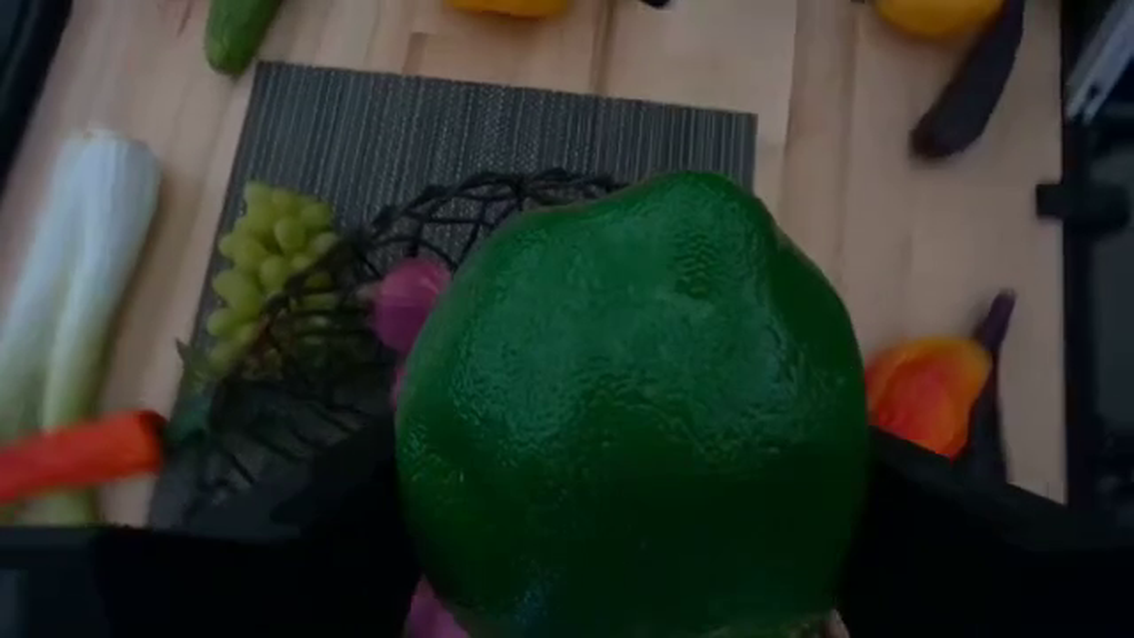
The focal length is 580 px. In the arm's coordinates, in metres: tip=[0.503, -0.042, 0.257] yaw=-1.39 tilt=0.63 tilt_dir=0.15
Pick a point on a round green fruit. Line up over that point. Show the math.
Round green fruit: at (631, 399)
Spot straight below the gripper: (624, 424)
Gap right in the picture ~ -0.005 m
Gap up in the picture ~ -0.003 m
Picture right, in the arm's axes = (cos(yaw), sin(yaw)) = (cos(-1.39), sin(-1.39)) = (0.180, -0.984)
Picture up, in the arm's axes = (-sin(yaw), cos(yaw)) = (0.984, 0.180)
Move = gap right * picture right + gap up * picture up = -0.005 * (0.180, -0.984) + (-0.003) * (0.984, 0.180) = (-0.004, 0.004) m
Goal = tip + move = (0.503, -0.042) + (-0.004, 0.004) = (0.499, -0.038) m
Distance to move = sqrt((-0.004)**2 + 0.004**2) = 0.006 m
Lined up before moving (within 0.02 m)? 0.006 < 0.02, so yes
